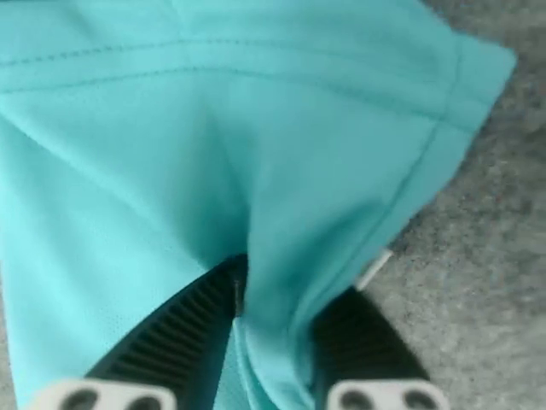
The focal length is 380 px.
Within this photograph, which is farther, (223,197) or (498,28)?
(223,197)

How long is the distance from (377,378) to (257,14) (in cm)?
9.8

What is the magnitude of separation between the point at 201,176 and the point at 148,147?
0.02 m

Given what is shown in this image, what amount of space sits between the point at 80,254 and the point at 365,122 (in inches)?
4.39

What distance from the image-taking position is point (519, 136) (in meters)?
0.10

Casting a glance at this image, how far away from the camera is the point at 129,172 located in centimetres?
12.9

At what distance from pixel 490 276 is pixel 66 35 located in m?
0.15

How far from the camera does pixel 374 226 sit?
0.368 feet

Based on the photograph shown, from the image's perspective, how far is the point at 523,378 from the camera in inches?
4.77

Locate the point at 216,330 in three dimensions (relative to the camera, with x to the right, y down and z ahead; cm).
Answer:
(-1.7, 3.2, 9.9)

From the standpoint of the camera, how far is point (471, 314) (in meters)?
0.12

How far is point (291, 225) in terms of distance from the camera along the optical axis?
0.12m

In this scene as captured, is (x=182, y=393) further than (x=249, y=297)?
No

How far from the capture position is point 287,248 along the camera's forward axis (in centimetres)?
11.7

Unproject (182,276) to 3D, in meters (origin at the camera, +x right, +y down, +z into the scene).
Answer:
(-0.034, 0.025, 0.135)

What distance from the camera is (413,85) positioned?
0.338 feet

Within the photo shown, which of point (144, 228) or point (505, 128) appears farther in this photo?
point (144, 228)

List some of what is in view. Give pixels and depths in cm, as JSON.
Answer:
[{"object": "folded shirt", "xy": [171, 129], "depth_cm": 12.4}]
